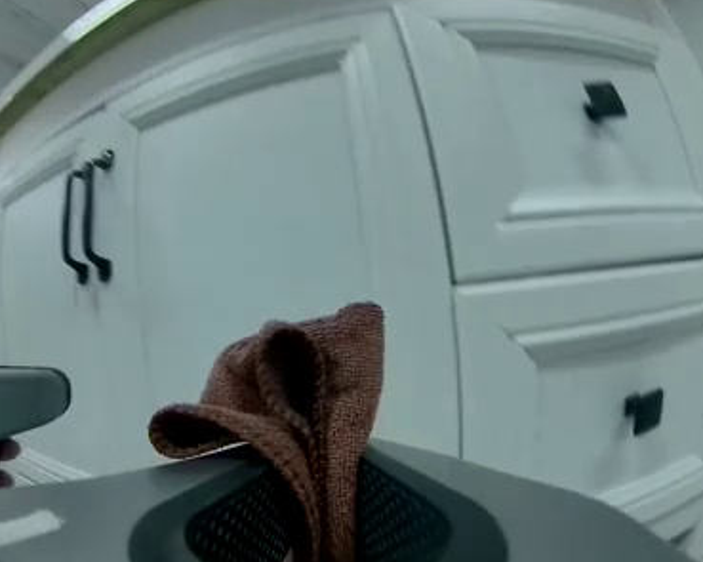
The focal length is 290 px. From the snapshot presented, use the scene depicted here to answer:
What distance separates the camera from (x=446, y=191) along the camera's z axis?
17.7cm

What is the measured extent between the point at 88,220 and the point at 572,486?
1.528 feet

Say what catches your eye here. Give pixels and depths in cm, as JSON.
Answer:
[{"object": "cloth", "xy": [300, 431], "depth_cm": 8.1}, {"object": "cabinet", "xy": [300, 183], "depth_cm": 19.1}]

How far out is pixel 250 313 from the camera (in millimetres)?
191

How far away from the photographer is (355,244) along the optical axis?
0.605 ft

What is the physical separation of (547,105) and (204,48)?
28.6cm

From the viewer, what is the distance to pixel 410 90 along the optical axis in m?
0.181

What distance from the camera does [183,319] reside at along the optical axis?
196 mm

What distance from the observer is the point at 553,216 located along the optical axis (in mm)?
167

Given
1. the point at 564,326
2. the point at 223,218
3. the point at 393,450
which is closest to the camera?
the point at 393,450

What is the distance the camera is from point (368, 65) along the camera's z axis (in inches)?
7.32

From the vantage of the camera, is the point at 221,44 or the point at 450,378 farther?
the point at 221,44

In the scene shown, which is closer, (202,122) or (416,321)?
(416,321)

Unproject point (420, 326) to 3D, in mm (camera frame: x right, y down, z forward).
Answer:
(43, 28, 176)

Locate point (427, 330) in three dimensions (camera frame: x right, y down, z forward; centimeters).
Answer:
(4.8, 3.0, 17.5)

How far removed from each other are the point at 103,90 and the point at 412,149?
32.7 cm

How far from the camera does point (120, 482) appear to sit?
0.153 ft

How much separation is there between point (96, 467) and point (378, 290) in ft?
1.113
